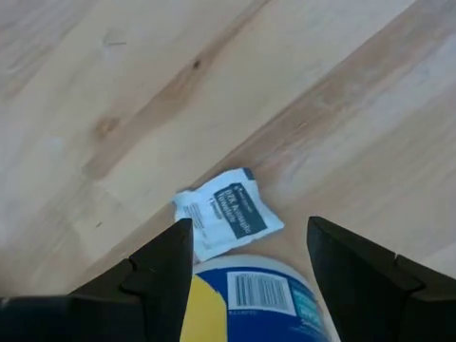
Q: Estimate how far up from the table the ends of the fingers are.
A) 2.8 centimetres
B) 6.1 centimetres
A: B)
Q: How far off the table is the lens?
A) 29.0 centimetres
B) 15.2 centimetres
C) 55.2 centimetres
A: B)
